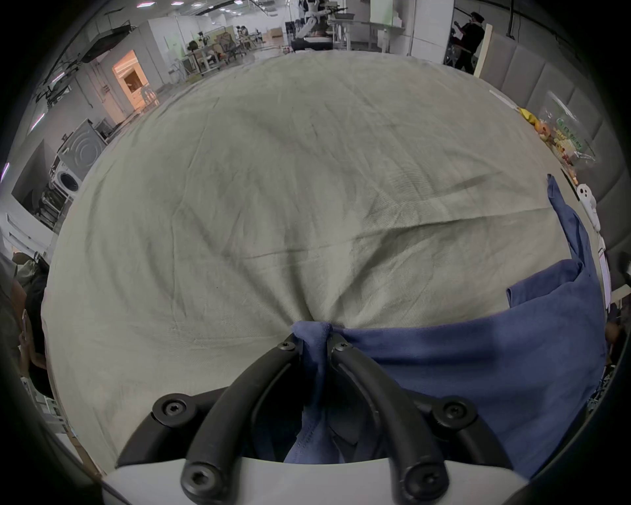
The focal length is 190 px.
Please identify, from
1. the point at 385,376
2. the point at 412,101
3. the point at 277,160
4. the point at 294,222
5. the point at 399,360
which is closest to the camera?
the point at 385,376

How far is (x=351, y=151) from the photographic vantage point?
144 millimetres

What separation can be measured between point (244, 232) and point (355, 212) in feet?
0.25

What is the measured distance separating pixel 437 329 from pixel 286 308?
0.09m

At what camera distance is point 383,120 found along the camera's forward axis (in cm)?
16.5

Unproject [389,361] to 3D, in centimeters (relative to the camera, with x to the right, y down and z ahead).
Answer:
(4.2, 6.2, 9.1)

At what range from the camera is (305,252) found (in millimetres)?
112

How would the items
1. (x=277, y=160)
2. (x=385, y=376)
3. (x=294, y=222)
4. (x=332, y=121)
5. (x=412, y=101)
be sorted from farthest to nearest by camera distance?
(x=412, y=101) → (x=332, y=121) → (x=277, y=160) → (x=294, y=222) → (x=385, y=376)

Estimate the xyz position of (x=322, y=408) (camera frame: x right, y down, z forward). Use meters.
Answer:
(0.004, 0.082, 0.077)

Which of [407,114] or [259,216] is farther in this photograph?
[407,114]

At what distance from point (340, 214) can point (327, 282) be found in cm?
4.6

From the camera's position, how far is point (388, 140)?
0.490 ft

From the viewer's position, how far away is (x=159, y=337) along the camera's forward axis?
0.10 metres

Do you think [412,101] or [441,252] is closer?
[441,252]

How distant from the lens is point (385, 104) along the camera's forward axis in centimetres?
18.2

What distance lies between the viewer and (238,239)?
0.12 m

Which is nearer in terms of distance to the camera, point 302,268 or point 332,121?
point 302,268

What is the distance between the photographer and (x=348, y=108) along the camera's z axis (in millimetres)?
177

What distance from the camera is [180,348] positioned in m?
0.09

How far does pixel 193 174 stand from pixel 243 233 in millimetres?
102

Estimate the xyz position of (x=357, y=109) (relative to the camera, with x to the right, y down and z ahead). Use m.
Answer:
(0.049, -0.170, 0.175)

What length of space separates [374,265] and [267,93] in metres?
0.30

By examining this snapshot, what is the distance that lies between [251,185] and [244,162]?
0.03 m
